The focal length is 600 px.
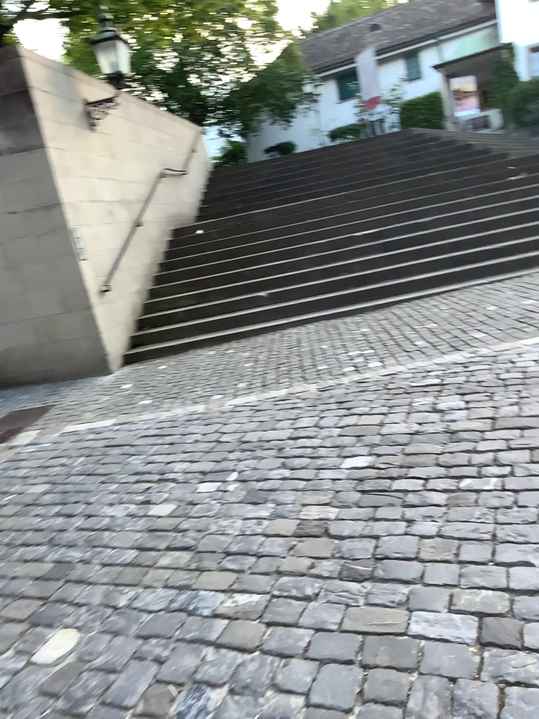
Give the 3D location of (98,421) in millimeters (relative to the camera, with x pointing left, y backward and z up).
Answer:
(1410, -4965, -578)

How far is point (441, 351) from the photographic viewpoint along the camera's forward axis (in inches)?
185

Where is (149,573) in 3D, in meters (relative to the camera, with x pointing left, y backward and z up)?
(0.50, -2.49, -0.92)

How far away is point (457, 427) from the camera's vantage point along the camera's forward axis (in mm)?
3205

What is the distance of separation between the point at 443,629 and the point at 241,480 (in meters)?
1.56

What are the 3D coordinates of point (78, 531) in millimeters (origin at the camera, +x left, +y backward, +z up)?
(953, -3010, -901)

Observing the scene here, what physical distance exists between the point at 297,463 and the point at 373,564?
1.10m

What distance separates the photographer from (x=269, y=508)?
282cm

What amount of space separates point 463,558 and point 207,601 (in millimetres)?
935

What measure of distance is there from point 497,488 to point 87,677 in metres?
1.71

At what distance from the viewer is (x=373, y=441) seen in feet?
10.8

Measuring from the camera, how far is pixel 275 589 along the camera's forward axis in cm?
219

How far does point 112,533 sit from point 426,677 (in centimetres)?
172

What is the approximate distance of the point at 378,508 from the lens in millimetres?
2566

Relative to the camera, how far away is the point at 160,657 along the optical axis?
6.47 feet

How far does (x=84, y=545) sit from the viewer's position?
2855 mm

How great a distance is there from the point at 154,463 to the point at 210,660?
75.0 inches

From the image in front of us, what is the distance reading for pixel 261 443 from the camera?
12.1 feet
